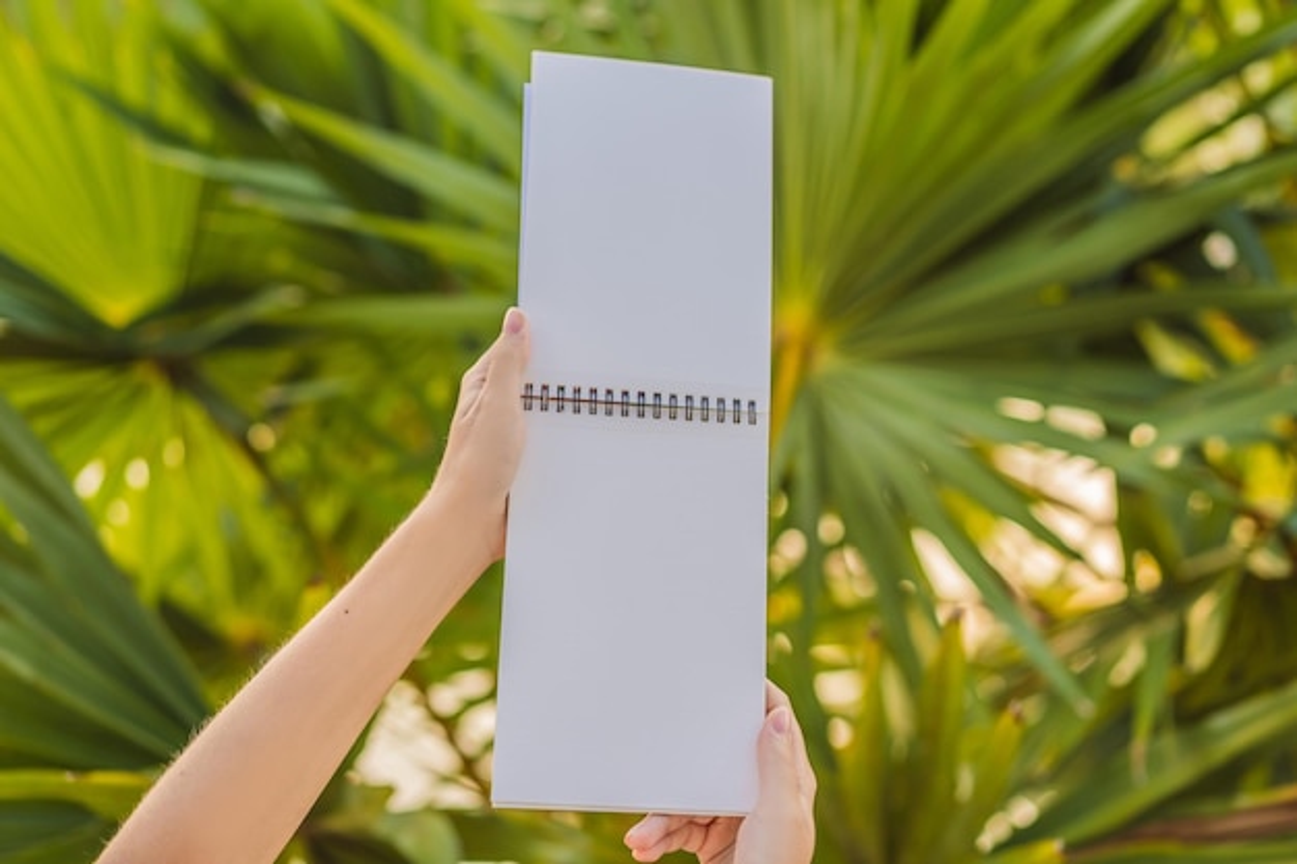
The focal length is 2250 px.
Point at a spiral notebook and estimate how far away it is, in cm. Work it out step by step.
Pixel: (637, 446)
Edge pixels: (624, 807), (649, 67)
Apparent span = sqrt((649 - 624)^2 + (807 - 67)^2) = 740 px
Physical span: about 42.3 cm
Distance = focal length * physical span / apparent span = 2250 * 42.3 / 740 = 128.6 cm
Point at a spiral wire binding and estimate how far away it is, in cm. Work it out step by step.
Pixel: (637, 405)
Edge pixels: (523, 396), (755, 413)
Apparent span = sqrt((755 - 523)^2 + (413 - 396)^2) = 233 px
Physical span: about 13.3 cm
Distance = focal length * physical span / apparent span = 2250 * 13.3 / 233 = 128.4 cm
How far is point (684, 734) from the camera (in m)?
1.263
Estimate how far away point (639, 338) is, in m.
1.299
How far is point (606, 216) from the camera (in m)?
1.323
